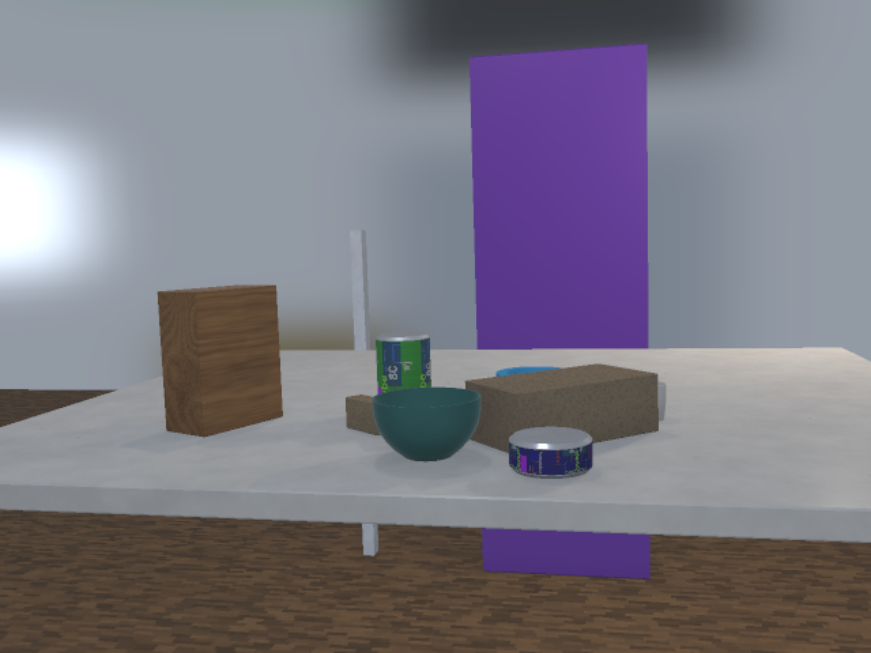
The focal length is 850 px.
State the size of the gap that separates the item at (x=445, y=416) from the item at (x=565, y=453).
45 mm

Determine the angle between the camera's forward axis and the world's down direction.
84 degrees

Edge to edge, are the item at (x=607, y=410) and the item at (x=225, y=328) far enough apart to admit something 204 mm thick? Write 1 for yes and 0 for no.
1

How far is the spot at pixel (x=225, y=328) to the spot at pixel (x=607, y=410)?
489 mm

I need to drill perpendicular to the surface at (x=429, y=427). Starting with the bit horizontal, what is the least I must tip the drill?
12 degrees

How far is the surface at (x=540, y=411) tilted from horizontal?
90 degrees

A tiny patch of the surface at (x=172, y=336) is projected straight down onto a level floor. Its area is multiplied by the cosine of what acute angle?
90 degrees

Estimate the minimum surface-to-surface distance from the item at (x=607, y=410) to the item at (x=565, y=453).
13 mm

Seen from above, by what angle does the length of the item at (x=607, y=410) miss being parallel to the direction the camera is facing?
61 degrees

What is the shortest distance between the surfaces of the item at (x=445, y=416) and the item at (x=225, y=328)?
241 mm

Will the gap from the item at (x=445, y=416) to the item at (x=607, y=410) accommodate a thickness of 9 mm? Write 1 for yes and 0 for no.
1

